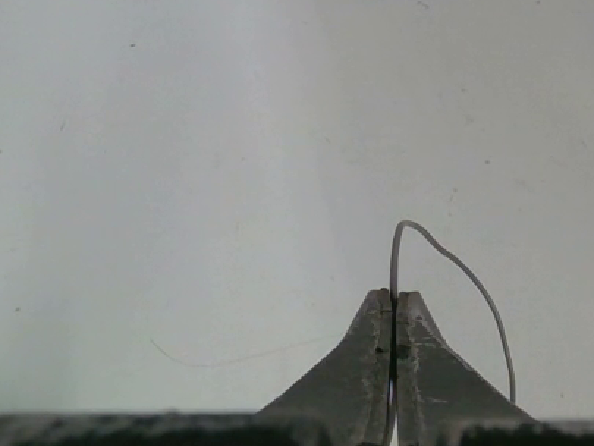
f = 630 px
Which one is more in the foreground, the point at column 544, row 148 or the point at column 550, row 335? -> The point at column 550, row 335
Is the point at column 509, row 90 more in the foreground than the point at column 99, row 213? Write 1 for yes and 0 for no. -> 0
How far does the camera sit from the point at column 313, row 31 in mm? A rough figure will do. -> 640 millimetres
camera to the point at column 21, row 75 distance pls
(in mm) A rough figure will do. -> 594 millimetres
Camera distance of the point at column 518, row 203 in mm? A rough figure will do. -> 530 millimetres
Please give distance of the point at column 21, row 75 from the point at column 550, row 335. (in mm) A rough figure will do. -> 499 millimetres
